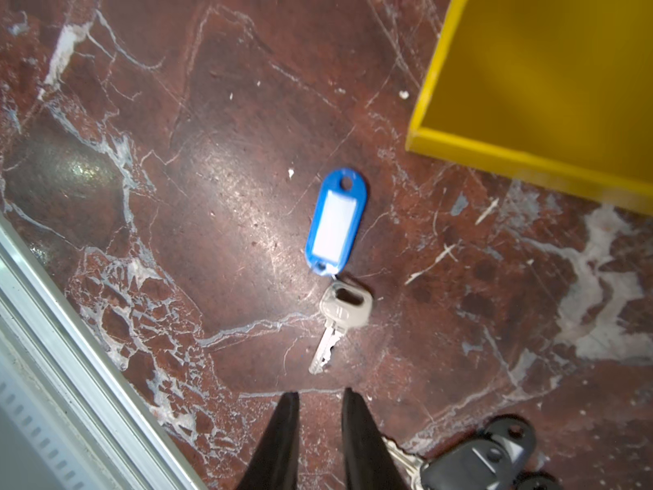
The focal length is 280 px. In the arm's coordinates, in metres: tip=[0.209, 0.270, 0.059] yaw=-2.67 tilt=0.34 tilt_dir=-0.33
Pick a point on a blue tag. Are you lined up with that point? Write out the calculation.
Blue tag: at (340, 203)
Where the gripper would land: (344, 327)
Gap right in the image ≈ -0.004 m
Gap up in the image ≈ 0.061 m
Image right, in the arm's axes = (cos(yaw), sin(yaw)) = (cos(-2.67), sin(-2.67)) = (-0.891, -0.454)
Image up, in the arm's axes = (-sin(yaw), cos(yaw)) = (0.454, -0.891)
Move = gap right × image right + gap up × image up = -0.004 × (-0.891, -0.454) + 0.061 × (0.454, -0.891) = (0.031, -0.053) m
Target = tip + move = (0.209, 0.270) + (0.031, -0.053) = (0.240, 0.217) m
Distance to move = √(0.031² + (-0.053)²) = 0.061 m
Lined up (within 0.02 m)? 0.061 ≥ 0.02, so no
